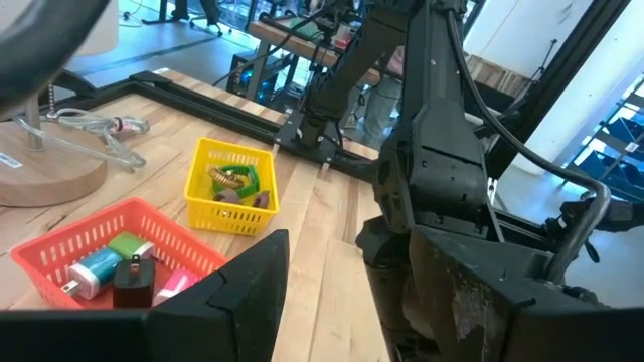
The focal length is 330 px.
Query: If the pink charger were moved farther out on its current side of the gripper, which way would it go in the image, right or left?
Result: left
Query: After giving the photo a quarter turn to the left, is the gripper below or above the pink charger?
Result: above
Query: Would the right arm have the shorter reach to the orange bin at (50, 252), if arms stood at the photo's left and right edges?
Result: no
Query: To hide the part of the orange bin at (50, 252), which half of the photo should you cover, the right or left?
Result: left
